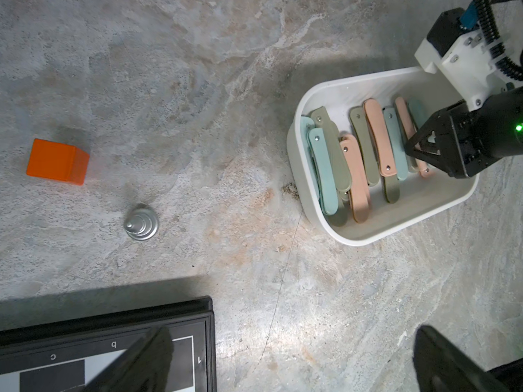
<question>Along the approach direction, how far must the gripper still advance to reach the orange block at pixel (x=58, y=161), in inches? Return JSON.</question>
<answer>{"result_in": 5}</answer>
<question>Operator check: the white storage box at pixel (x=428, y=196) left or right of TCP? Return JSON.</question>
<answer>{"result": "right"}</answer>
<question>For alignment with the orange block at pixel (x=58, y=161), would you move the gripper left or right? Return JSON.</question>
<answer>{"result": "left"}</answer>
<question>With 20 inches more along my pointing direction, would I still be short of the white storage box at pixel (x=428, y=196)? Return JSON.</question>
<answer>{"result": false}</answer>
